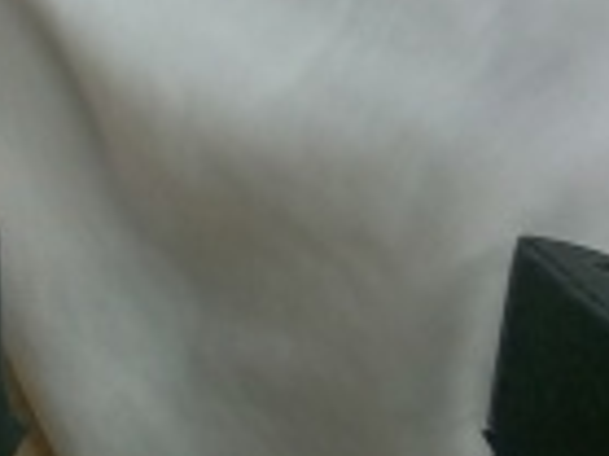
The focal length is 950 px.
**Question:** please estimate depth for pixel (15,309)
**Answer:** about 14.6 cm

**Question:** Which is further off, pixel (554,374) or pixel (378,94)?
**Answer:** pixel (378,94)

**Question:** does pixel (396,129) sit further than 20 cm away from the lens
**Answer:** no

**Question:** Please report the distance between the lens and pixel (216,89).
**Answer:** about 14.8 cm

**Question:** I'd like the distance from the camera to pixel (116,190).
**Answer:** about 15.1 cm

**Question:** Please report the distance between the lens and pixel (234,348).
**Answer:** about 13.8 cm

